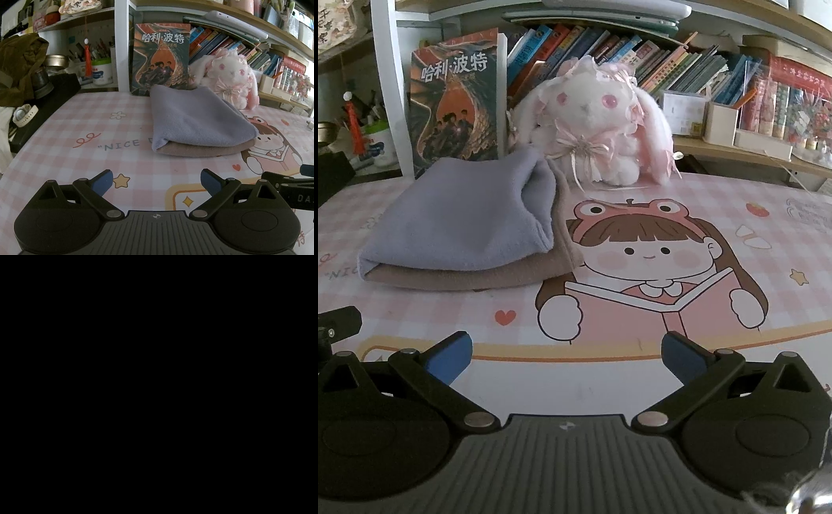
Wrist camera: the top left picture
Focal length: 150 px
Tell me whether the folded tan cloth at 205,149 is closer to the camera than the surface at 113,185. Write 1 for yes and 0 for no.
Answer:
0
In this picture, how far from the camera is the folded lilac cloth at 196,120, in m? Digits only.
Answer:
0.238
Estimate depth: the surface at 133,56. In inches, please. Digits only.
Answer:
15.3
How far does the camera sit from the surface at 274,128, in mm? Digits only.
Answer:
328
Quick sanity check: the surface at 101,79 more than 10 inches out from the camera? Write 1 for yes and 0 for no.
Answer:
1
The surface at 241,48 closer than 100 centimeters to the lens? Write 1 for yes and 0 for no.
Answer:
1
